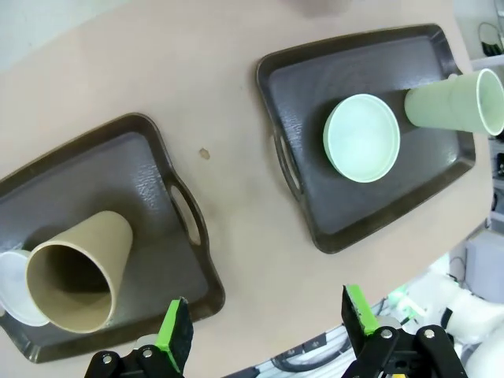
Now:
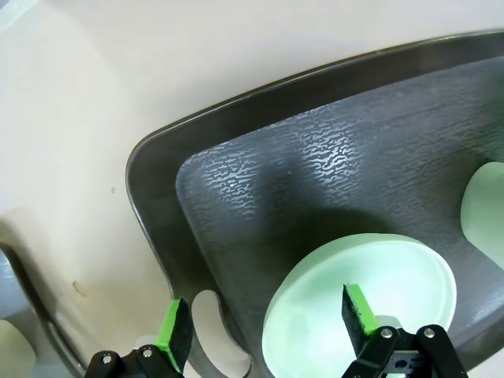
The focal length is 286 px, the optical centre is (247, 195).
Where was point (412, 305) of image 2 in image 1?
[364, 139]
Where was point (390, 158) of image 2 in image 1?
[342, 82]
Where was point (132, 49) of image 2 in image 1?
[243, 30]
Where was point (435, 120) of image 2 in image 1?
[359, 68]
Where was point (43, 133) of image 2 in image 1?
[194, 59]
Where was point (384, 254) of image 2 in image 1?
[348, 112]
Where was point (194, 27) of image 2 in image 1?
[267, 26]
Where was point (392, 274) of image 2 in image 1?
[352, 122]
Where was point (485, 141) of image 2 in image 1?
[384, 79]
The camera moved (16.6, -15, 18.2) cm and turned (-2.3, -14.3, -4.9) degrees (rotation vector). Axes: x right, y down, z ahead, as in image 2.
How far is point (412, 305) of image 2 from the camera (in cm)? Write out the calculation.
In image 1: (364, 139)
Lens distortion: too large to triangulate
Depth by eye ≈ 15.3 cm
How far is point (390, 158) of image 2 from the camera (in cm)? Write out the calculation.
In image 1: (342, 82)
Lens distortion: too large to triangulate
Depth by eye ≈ 16.3 cm
